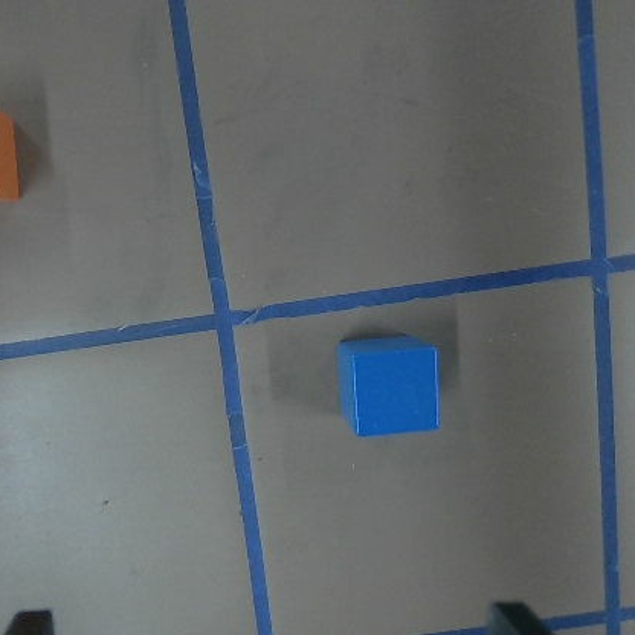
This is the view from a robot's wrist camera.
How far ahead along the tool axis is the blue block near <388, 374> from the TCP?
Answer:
Around 0.249 metres to go.
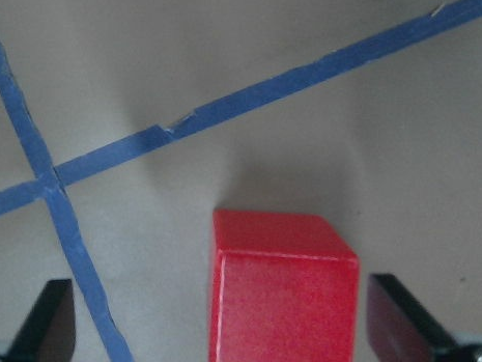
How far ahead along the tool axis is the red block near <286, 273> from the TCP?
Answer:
Around 0.006 metres to go.
